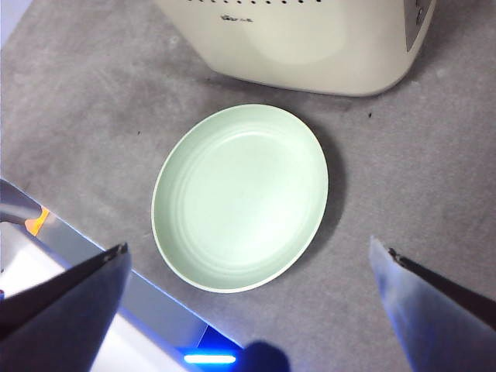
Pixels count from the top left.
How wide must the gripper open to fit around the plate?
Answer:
The width of the plate is 196 millimeters.
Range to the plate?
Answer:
From where the picture was taken, the plate is about 370 millimeters away.
